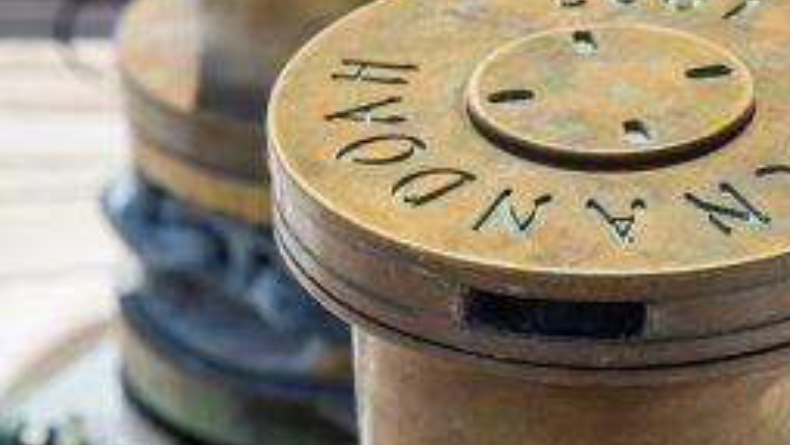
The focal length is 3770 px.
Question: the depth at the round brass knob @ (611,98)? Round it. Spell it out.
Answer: One hundred sixty-seven centimetres.

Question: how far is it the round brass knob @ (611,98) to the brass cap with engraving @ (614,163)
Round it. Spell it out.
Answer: Five centimetres.

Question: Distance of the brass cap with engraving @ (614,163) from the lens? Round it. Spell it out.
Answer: One hundred sixty-two centimetres.

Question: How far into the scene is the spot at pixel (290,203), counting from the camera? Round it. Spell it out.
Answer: One hundred sixty-four centimetres.

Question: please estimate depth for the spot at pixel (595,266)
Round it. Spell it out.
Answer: One hundred fifty-five centimetres.

